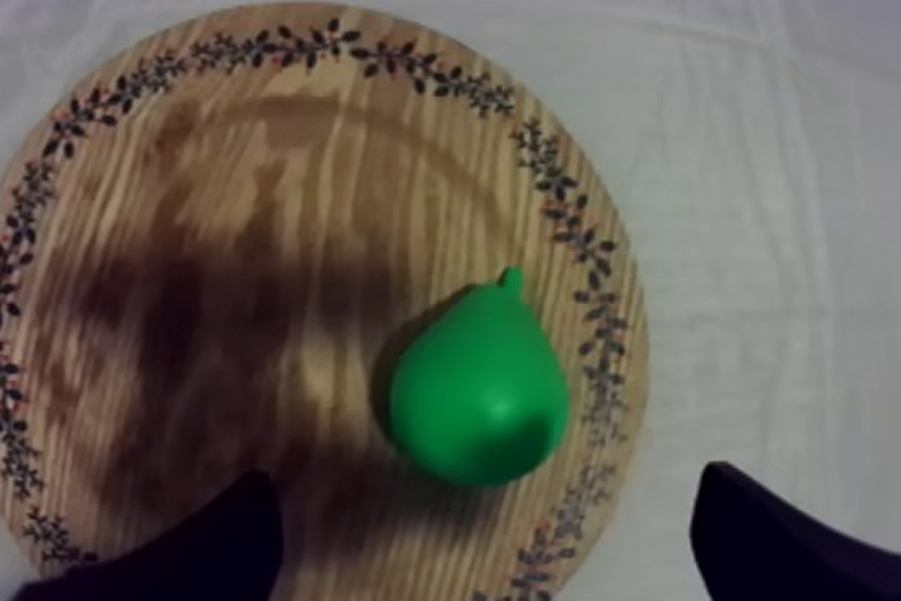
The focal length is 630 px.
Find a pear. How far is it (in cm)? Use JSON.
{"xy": [478, 388], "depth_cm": 23.8}
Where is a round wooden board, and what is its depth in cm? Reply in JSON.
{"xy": [297, 172], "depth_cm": 28.6}
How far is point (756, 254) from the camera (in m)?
0.337
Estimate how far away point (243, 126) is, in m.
0.280
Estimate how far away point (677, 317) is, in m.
0.321
